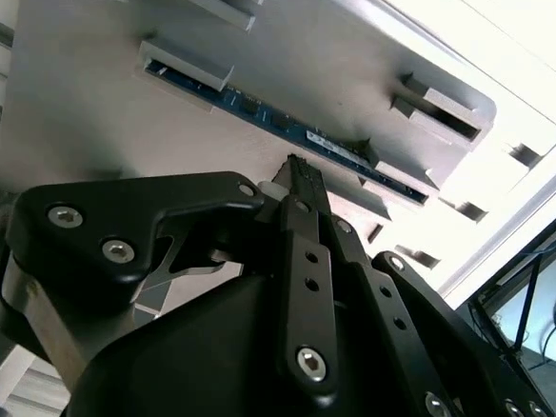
- What is the depth value of the spot at pixel (185, 231)?
- The spot at pixel (185, 231) sits about 10.2 centimeters away.
- What is the depth value of the plate located at (83, 122)?
- The plate located at (83, 122) sits about 18.3 centimeters away.
- What is the depth value of the ram located at (254, 108)?
- The ram located at (254, 108) sits about 16.4 centimeters away.
- What is the depth value of the spot at pixel (343, 373)?
- The spot at pixel (343, 373) sits about 7.6 centimeters away.
- What is the depth value of the spot at pixel (482, 29)?
- The spot at pixel (482, 29) sits about 16.8 centimeters away.
- What is the depth value of the spot at pixel (472, 21)?
- The spot at pixel (472, 21) sits about 16.7 centimeters away.
- How long would a straight line from the spot at pixel (472, 21) to the ram located at (254, 108) be?
- Around 10.4 centimeters.
- Can you tell how far the spot at pixel (284, 80) is from the camera?
- It's 17.4 centimeters away.
